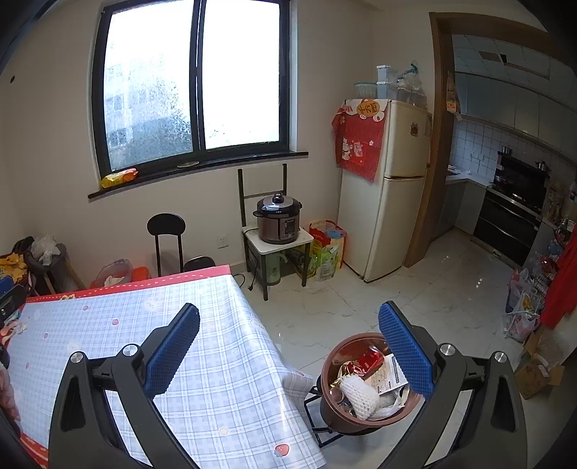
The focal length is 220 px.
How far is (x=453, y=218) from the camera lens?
2.390m

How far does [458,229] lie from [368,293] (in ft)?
6.815

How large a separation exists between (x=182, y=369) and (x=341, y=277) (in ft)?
4.985

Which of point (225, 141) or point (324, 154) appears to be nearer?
point (225, 141)

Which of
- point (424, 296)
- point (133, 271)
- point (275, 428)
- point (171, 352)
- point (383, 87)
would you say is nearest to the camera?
point (171, 352)

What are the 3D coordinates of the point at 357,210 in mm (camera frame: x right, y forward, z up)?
(526, 1591, 224)

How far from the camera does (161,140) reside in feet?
3.877

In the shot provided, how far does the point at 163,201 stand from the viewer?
1.257 m

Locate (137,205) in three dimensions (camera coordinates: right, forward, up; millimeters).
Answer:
(-954, 1170, 219)

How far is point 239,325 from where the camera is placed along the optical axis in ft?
1.622

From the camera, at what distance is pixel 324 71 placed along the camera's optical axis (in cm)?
130.1

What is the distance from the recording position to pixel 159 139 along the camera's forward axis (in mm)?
1171

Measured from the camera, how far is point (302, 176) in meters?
1.669

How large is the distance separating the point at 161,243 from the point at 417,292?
1995 mm

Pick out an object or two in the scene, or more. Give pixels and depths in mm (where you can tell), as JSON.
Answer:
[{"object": "white foam net", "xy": [359, 395]}, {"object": "pressure cooker", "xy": [278, 220], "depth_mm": 1291}, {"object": "red packet", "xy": [370, 361], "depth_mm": 479}, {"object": "cream fridge", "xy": [390, 188], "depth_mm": 1281}, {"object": "black stool", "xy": [167, 231], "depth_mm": 1047}, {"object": "brown trash bin", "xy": [326, 364], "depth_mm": 445}]

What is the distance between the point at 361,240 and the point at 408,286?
59.3 cm

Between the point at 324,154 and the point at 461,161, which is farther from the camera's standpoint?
the point at 461,161

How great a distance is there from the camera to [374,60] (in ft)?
4.455
